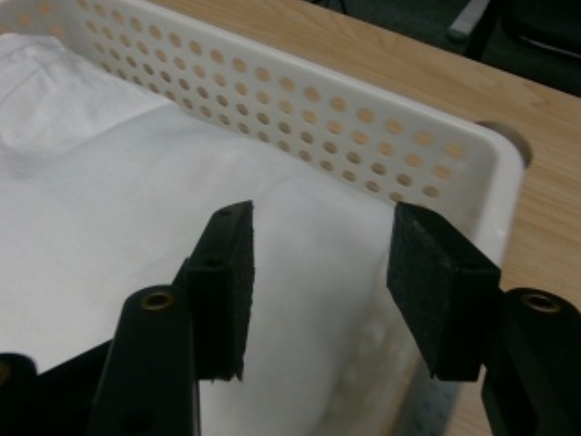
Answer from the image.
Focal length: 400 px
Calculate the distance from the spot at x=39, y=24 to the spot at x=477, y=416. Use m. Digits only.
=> 0.33
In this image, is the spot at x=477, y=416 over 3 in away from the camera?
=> Yep.
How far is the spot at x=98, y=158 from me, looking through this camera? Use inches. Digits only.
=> 7
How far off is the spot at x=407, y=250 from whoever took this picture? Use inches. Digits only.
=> 4
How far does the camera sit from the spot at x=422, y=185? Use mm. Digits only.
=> 213
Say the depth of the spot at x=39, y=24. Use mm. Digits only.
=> 246
